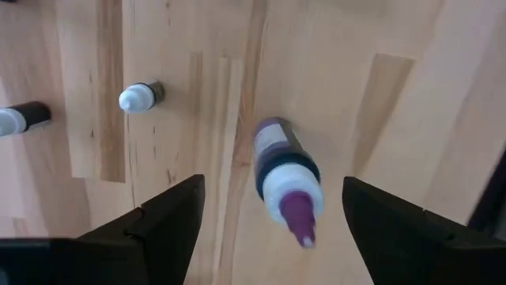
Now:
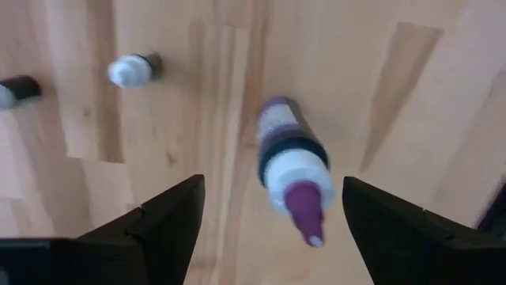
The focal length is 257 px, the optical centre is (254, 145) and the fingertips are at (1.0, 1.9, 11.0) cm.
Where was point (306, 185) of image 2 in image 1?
[299, 194]
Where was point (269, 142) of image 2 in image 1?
[266, 157]
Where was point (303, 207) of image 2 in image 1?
[297, 212]
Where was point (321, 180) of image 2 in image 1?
[313, 190]
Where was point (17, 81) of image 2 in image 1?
[29, 106]
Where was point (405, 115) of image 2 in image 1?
[389, 131]
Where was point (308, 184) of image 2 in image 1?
[301, 193]
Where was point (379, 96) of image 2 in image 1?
[363, 114]
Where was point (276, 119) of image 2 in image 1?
[270, 137]
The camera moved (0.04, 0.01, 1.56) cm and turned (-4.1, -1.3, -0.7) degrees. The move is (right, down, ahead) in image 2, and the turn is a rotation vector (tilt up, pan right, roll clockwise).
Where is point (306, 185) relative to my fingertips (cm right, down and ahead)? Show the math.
Same point in image 1: (299, 194)
Lens distortion: small
With the camera's turn undone = (299, 194) rotated by (4.1, 1.3, 0.7) degrees = (304, 176)
Disparity in y = 176 - 185 = -9 px, too small to triangulate
Depth ≈ 9.9 cm
Right of the camera = (x - centre x) * depth / focal length = (306 - 254) * 9.9 / 257 = 2.0 cm
Down from the camera = (y - centre y) * depth / focal length = (185 - 145) * 9.9 / 257 = 1.5 cm
Offset = (right, down, depth) - fingertips = (2.0, 1.5, 9.9) - (1.0, 1.9, 11.0) = (1.0, -0.4, -1.1) cm
Would the fingertips close on that exact spot? yes
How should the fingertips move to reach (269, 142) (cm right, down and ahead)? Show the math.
Same point in image 1: (266, 157)
Lens distortion: small
With the camera's turn undone = (266, 157) rotated by (4.1, 1.3, 0.7) degrees = (272, 139)
Disparity in x = 272 - 269 = 3 px, too small to triangulate
Depth ≈ 12.1 cm
Right of the camera = (x - centre x) * depth / focal length = (269 - 254) * 12.1 / 257 = 0.7 cm
Down from the camera = (y - centre y) * depth / focal length = (142 - 145) * 12.1 / 257 = -0.1 cm
Offset = (right, down, depth) - fingertips = (0.7, -0.1, 12.1) - (1.0, 1.9, 11.0) = (-0.3, -2.0, 1.1) cm
Would the fingertips close on that exact spot? no
